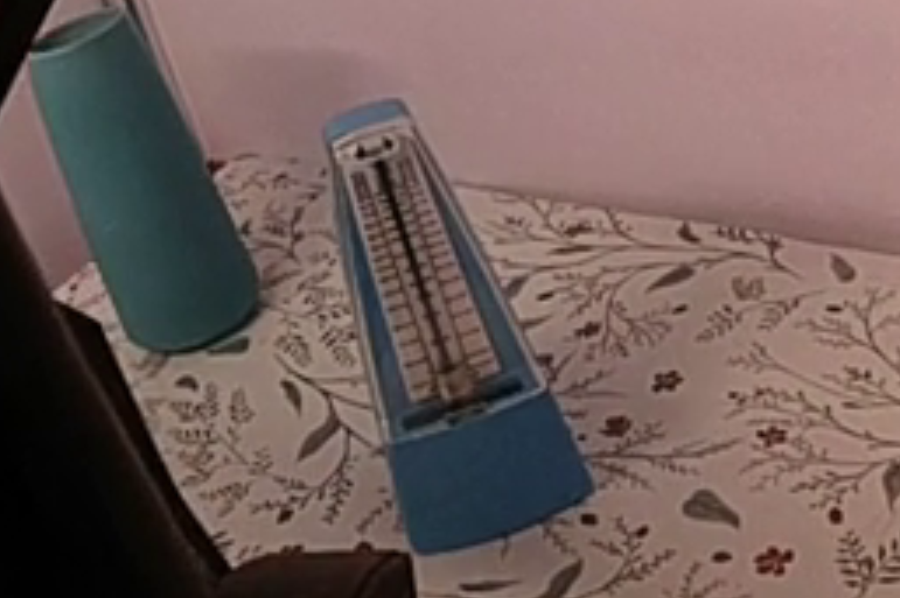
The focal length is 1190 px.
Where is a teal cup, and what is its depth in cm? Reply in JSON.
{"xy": [176, 267], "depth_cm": 72.9}
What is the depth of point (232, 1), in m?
0.91
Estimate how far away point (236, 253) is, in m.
0.76
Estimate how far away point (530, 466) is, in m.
0.54
